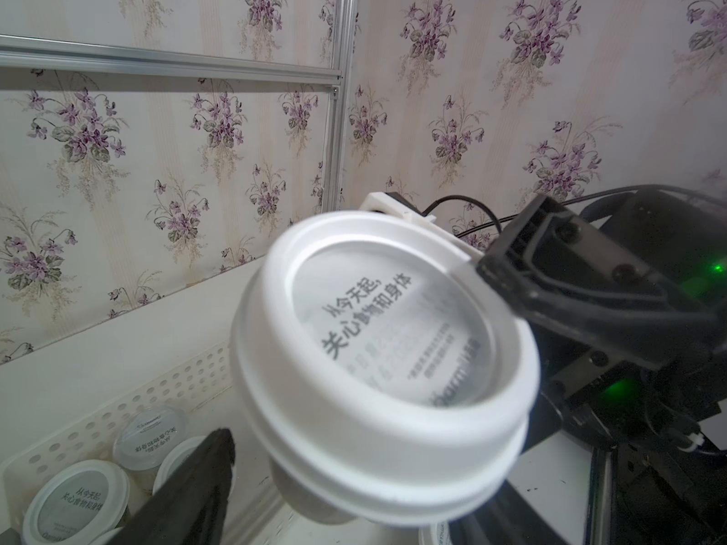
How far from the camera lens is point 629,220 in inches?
7.19

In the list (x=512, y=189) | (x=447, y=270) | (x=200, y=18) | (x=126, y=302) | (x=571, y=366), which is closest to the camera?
(x=447, y=270)

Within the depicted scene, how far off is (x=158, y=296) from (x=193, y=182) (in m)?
0.23

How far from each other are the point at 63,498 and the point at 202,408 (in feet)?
0.54

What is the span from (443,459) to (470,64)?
0.74 metres

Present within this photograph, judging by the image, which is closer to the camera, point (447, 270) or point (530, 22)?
point (447, 270)

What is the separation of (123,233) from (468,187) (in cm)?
70.2

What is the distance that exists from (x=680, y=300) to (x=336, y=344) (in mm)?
107

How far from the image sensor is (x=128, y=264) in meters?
0.54

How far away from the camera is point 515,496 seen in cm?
7.0

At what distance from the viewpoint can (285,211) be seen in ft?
2.68

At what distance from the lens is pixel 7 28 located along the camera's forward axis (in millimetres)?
331

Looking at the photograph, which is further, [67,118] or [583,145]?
[583,145]

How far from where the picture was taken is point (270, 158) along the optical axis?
2.357ft

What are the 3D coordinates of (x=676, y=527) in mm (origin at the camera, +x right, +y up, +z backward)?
(319, -246, -349)

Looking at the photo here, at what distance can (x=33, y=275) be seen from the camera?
43.0cm

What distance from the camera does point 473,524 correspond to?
8.2 centimetres

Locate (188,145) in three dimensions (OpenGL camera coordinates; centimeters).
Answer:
(-33.8, 22.8, -55.7)

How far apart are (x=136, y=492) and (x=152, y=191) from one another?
17.98 inches

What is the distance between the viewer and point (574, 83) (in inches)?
21.99

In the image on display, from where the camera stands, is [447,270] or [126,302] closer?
[447,270]

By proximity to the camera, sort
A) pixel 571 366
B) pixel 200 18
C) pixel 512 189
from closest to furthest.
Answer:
pixel 571 366 → pixel 200 18 → pixel 512 189

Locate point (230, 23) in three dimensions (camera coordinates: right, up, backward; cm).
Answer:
(-24.8, 43.1, -54.0)
